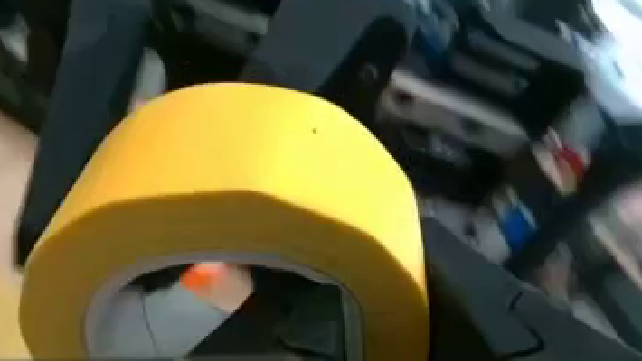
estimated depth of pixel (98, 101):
10cm
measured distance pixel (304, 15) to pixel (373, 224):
6cm
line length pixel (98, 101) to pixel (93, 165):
2cm
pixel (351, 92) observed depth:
13cm
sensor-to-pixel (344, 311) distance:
7cm
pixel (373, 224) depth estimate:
7cm
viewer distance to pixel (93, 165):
8cm
